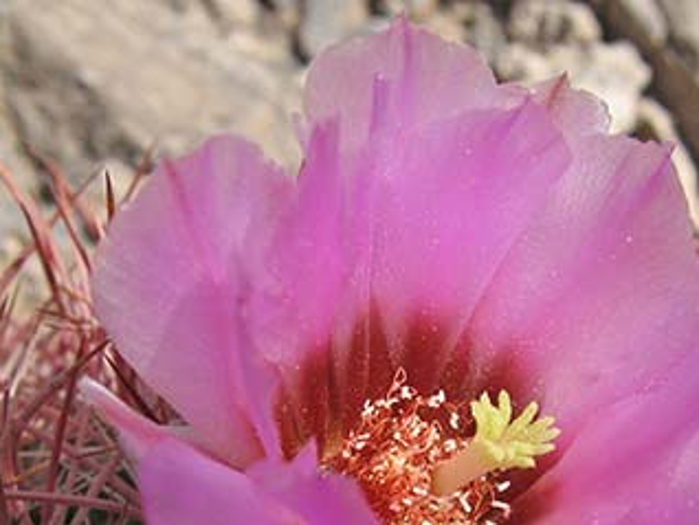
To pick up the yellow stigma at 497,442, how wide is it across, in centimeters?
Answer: 0.6
